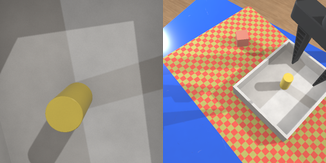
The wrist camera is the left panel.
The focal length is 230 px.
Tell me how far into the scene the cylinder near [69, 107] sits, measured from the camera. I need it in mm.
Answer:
176 millimetres
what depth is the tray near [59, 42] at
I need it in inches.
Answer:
8.8 inches
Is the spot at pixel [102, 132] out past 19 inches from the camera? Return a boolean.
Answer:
False
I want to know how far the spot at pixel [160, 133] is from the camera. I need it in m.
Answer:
0.222 metres
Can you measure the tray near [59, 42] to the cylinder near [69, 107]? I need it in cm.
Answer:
7.3 centimetres
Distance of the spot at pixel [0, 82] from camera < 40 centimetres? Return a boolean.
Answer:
True
